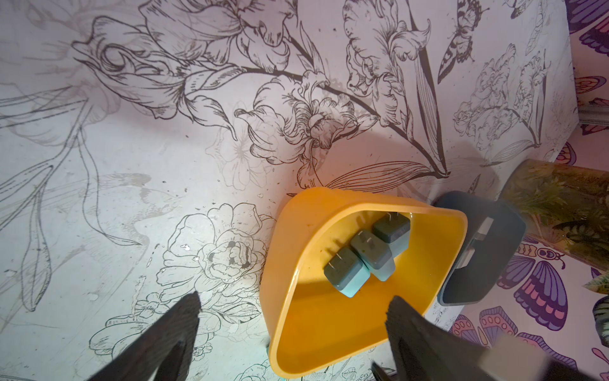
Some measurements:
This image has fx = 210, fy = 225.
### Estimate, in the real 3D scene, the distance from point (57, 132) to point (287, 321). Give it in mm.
226 millimeters

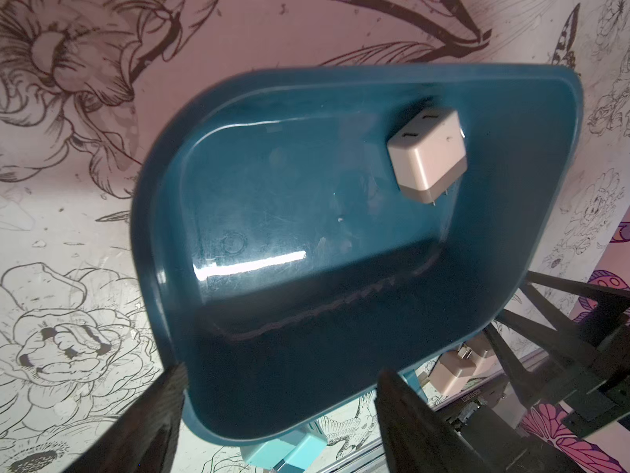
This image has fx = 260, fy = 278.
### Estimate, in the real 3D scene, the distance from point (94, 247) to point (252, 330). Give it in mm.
104 millimeters

